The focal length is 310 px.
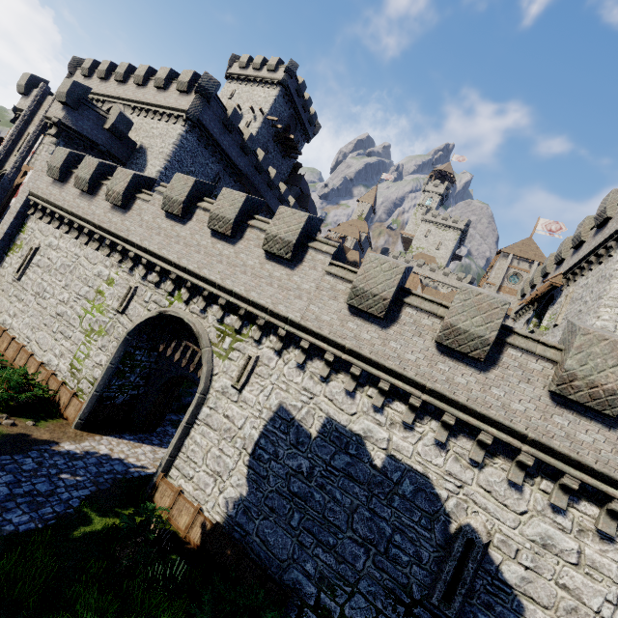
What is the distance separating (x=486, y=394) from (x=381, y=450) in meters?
3.48

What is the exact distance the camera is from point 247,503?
1049 centimetres

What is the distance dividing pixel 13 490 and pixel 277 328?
9414mm

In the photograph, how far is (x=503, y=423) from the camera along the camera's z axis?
827 cm

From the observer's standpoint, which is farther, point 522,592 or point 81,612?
point 522,592

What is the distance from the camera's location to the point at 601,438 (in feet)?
25.0

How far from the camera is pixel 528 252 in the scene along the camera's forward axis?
4659cm

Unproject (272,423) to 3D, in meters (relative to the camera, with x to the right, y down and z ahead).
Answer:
(-1.28, 4.04, 10.90)

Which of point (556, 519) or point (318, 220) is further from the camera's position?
point (318, 220)

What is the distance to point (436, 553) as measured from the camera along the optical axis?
335 inches

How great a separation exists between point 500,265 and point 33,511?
180 feet

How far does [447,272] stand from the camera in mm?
68688

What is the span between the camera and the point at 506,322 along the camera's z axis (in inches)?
1767

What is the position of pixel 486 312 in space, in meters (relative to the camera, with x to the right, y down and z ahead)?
(4.95, 0.09, 8.64)

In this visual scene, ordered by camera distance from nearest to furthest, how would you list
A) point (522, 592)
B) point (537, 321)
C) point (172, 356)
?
1. point (522, 592)
2. point (172, 356)
3. point (537, 321)

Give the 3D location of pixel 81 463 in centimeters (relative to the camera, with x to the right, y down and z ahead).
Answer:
(-864, 589, 1173)

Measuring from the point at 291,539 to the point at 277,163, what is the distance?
46.1 m

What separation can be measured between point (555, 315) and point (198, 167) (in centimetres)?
3091

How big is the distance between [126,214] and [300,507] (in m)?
15.2

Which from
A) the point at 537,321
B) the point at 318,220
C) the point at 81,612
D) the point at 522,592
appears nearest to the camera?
the point at 81,612

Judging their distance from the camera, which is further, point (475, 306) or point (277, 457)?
point (277, 457)

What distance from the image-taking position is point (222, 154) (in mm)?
29594

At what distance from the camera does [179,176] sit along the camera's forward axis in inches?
553
